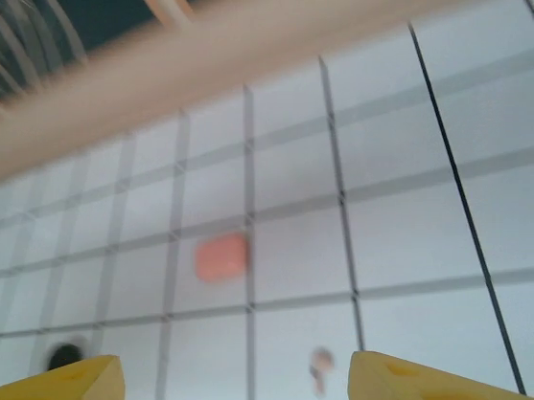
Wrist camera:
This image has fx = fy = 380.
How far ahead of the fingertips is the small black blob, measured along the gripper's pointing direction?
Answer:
The small black blob is 10 in ahead.
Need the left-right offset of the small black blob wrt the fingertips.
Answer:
That's 8 in left.
